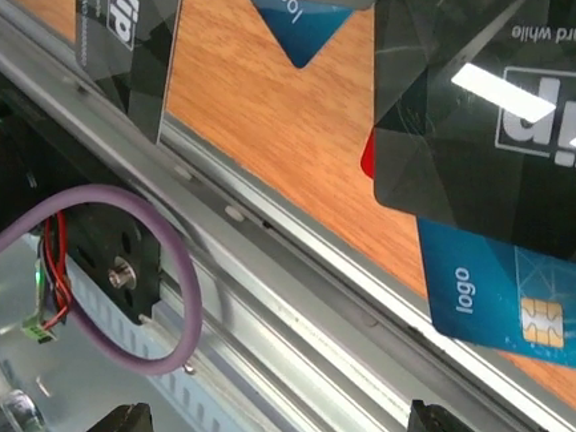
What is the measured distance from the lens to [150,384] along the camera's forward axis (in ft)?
0.955

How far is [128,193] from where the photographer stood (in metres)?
0.200

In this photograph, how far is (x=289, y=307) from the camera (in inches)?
6.76

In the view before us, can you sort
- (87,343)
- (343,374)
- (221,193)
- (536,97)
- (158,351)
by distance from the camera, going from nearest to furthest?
1. (536,97)
2. (343,374)
3. (221,193)
4. (158,351)
5. (87,343)

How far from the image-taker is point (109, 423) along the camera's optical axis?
80 millimetres

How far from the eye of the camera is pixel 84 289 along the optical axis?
0.957 ft

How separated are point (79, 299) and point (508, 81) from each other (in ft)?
0.899

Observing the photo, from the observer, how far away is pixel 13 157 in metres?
0.233

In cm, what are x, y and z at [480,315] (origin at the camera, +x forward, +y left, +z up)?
(11.9, -4.4, -2.3)

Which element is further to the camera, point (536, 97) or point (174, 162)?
point (174, 162)

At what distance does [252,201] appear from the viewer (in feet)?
0.635

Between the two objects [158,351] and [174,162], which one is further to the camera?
[158,351]

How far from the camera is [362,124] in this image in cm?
12.4

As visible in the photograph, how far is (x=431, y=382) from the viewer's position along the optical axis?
15.5 cm

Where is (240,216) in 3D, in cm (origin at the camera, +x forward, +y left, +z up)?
(20.0, 1.8, 0.0)

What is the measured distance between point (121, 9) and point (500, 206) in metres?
0.134

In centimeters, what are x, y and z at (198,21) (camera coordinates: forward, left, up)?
(14.9, 2.5, 5.4)

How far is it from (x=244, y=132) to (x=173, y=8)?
0.041 metres

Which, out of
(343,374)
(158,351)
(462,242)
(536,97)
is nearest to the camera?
(536,97)

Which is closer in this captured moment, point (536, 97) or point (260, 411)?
point (536, 97)

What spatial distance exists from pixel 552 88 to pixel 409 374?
0.096 metres

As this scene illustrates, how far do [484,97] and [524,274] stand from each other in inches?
1.46
